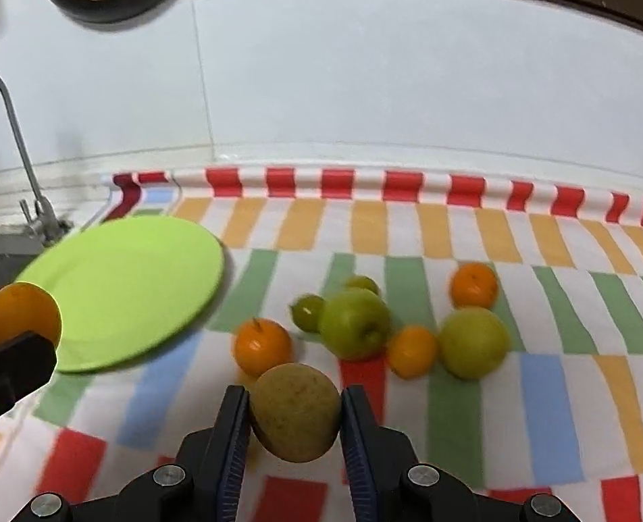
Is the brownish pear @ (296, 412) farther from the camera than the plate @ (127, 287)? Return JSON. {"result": false}
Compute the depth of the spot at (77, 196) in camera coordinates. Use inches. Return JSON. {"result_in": 20.8}
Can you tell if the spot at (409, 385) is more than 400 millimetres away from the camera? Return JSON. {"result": false}
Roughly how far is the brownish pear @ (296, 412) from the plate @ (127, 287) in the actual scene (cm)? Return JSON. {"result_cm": 30.2}
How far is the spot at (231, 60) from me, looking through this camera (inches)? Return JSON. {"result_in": 16.7}
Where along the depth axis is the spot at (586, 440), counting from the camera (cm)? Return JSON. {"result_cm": 21.8}
